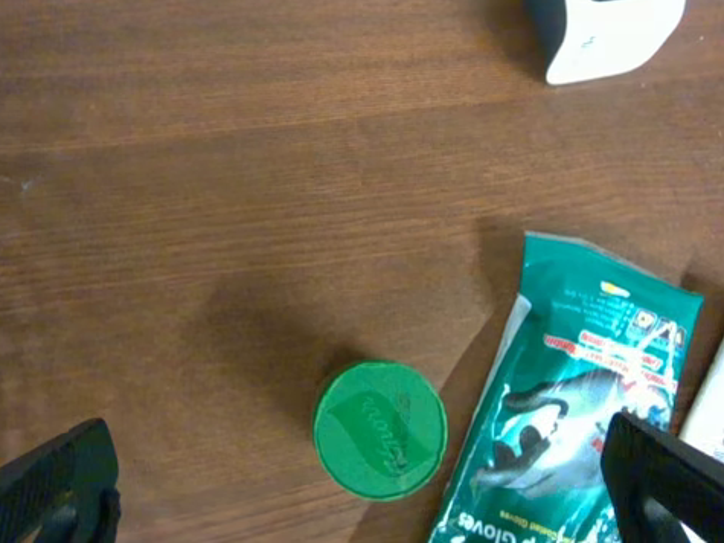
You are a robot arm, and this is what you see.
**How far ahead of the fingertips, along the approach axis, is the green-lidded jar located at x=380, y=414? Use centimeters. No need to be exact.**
12

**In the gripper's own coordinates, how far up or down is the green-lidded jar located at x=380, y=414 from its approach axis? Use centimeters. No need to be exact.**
10 down

